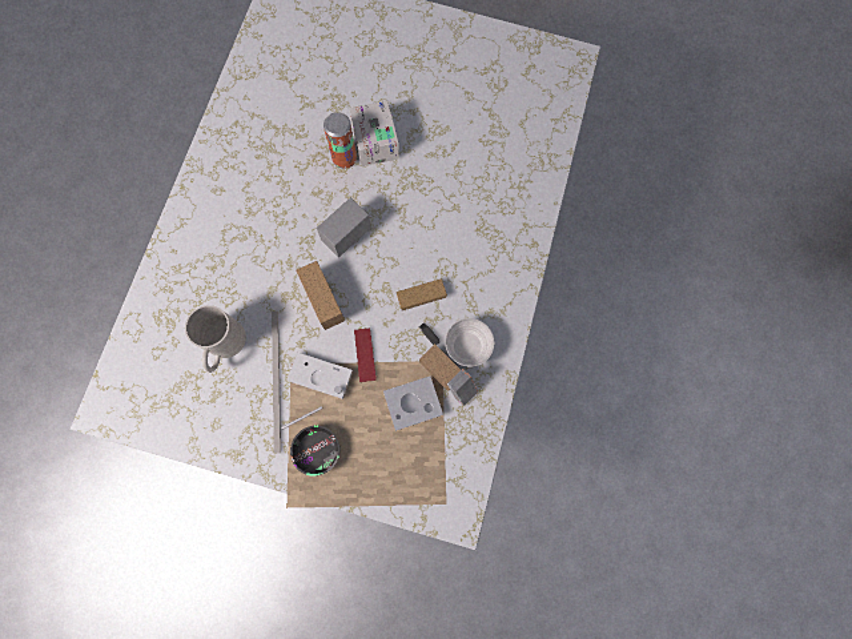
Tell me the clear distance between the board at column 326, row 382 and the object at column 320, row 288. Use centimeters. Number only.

6.0

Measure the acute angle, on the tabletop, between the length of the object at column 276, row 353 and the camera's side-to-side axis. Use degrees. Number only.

86

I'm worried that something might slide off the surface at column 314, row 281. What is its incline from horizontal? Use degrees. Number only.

0

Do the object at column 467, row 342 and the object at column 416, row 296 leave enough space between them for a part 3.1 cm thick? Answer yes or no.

Yes

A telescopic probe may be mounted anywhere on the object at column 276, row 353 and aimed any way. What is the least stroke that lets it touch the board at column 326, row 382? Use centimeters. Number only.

1.7

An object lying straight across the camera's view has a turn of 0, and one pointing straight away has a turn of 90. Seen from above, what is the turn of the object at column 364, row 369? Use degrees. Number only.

82

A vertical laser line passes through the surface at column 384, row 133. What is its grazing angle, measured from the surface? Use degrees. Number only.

90

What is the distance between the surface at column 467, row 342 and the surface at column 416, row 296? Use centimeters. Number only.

13.9

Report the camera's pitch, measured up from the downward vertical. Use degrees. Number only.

13

